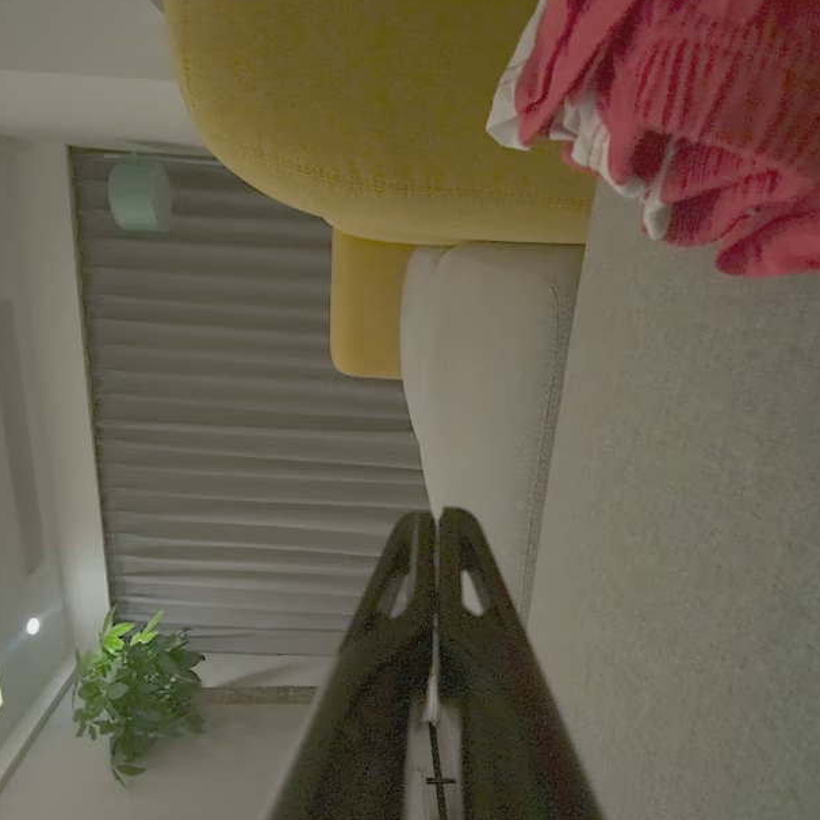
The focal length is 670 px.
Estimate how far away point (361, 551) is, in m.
4.279
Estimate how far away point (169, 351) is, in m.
3.856
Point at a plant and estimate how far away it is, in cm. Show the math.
Location: (137, 684)
Edge pixels: (77, 726), (188, 647)
Span in the image = sqrt((188 - 77)^2 + (726 - 647)^2) = 136 px
True span: about 70.6 cm
Distance from the camera = focal length * true span / span in the image = 670 * 70.6 / 136 = 347.8 cm
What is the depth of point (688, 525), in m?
0.238
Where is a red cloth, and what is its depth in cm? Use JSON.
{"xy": [732, 37], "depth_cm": 10.4}
